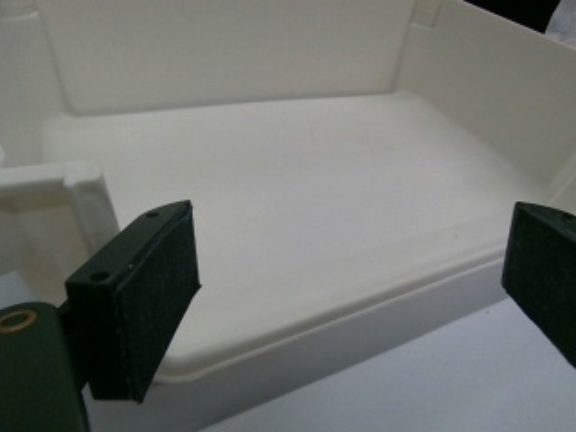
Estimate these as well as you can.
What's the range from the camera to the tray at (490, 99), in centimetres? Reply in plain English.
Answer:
The distance between the lens and the tray at (490, 99) is 26.8 cm.
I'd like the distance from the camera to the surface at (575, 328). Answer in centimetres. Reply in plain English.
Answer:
The range from the camera to the surface at (575, 328) is 7.7 cm.
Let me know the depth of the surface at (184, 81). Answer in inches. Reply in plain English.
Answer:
The camera sees the surface at (184, 81) at a depth of 10.2 in.
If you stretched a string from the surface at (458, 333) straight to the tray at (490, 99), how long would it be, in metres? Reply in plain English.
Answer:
A straight line from the surface at (458, 333) to the tray at (490, 99) would be 0.185 m long.
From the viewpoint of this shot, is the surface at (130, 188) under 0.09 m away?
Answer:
No
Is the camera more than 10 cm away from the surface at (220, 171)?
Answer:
Yes
